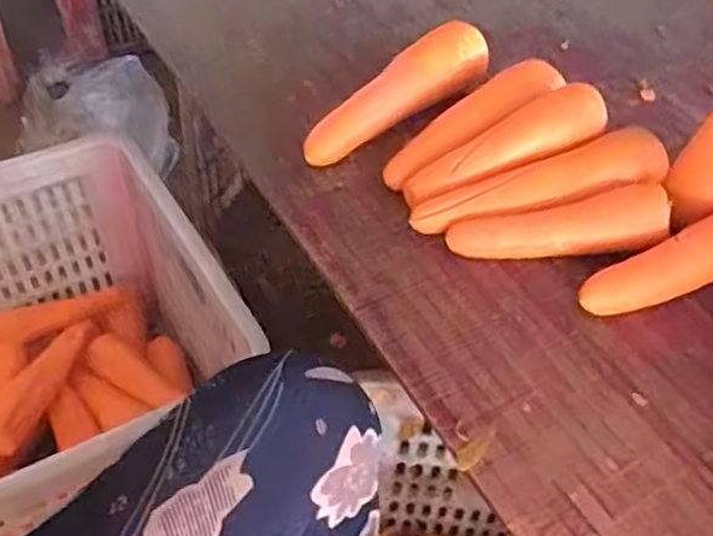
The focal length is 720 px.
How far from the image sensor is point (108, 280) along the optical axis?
2.881ft

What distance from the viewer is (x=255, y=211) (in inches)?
41.07

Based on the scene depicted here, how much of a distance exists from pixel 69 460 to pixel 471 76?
48.1cm

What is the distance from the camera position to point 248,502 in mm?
363

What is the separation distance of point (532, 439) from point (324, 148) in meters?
0.294

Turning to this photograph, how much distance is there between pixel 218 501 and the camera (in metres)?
0.360

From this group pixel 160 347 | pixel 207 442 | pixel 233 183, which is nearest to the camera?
pixel 207 442

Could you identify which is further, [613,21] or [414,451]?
[613,21]

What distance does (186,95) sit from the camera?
884mm

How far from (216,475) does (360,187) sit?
0.313 meters

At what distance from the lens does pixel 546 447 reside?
0.470m

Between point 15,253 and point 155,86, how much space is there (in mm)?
399

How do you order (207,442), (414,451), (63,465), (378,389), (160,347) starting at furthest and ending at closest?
(160,347), (414,451), (378,389), (63,465), (207,442)

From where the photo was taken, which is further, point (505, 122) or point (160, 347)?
point (160, 347)

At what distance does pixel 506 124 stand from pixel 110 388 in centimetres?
50.5

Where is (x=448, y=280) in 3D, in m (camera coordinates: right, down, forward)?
(0.070, 0.009, 0.552)

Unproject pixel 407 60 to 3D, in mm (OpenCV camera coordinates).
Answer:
(46, -188, 658)

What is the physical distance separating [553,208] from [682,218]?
0.334ft

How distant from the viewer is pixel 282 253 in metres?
1.059

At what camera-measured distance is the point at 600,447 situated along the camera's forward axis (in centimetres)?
47.4

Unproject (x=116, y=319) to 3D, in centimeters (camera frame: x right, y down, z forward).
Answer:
(-28.6, 6.2, 85.3)

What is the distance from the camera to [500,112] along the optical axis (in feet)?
2.014

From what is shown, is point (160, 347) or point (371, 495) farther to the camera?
point (160, 347)
